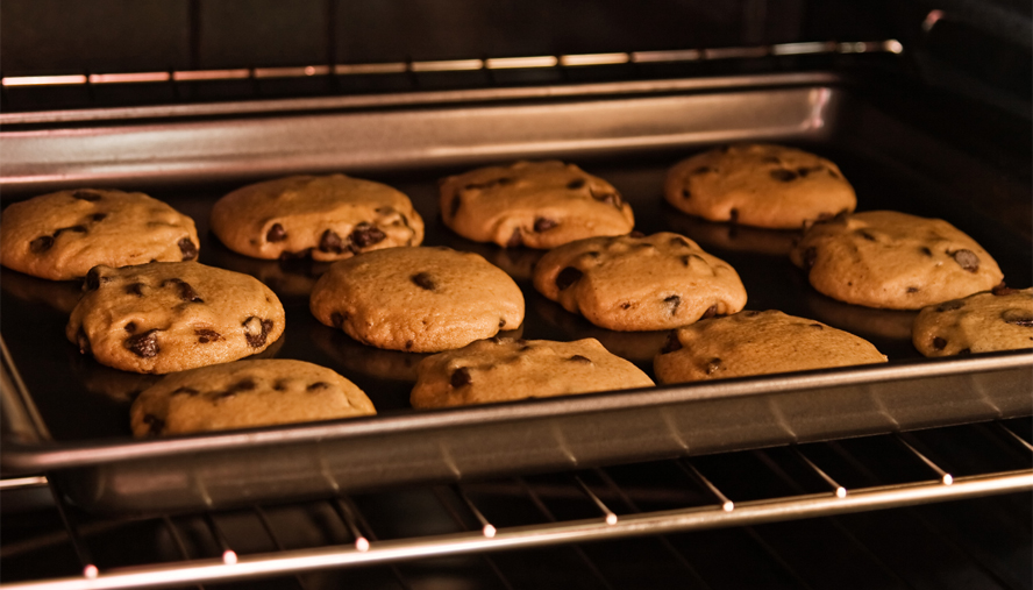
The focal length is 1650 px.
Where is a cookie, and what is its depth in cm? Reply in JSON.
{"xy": [247, 398], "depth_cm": 47.7}
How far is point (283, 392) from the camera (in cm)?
48.3
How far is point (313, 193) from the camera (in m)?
0.626
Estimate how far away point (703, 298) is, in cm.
57.9
